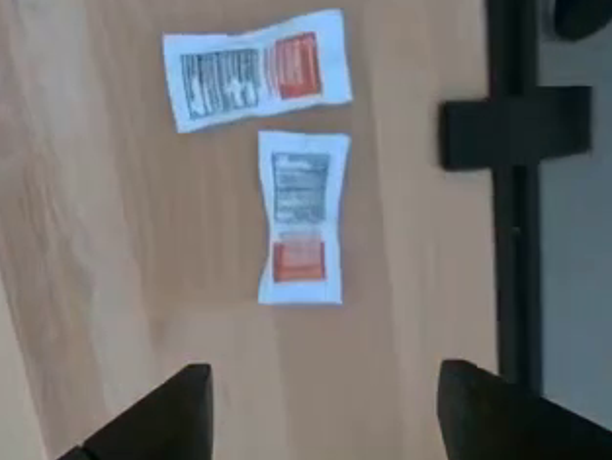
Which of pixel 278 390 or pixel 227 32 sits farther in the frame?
pixel 278 390

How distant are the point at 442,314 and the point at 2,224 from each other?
6.43 inches

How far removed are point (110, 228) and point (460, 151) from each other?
0.13 metres

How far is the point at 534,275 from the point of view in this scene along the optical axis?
252 mm

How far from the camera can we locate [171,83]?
0.21m

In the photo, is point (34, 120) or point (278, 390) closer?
point (34, 120)

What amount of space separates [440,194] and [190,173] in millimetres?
91

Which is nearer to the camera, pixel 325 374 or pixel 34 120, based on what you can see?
pixel 34 120

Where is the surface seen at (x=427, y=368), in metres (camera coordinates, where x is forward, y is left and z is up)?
(0.251, -0.048, -0.055)

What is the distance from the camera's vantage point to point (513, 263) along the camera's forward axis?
0.25 metres

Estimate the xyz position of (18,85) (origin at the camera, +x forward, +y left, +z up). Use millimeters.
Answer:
(199, 92, 46)

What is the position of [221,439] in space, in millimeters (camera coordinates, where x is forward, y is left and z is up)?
(239, 33, -81)

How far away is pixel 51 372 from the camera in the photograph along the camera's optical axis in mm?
220

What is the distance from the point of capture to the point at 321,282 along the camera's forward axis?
234 mm

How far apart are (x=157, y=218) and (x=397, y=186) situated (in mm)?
86

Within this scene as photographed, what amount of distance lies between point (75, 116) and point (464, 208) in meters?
0.14

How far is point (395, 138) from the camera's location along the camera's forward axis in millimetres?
228

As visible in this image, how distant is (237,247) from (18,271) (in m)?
0.08

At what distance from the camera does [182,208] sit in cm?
21.8

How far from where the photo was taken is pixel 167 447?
7.2 centimetres

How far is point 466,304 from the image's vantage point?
24.8 centimetres
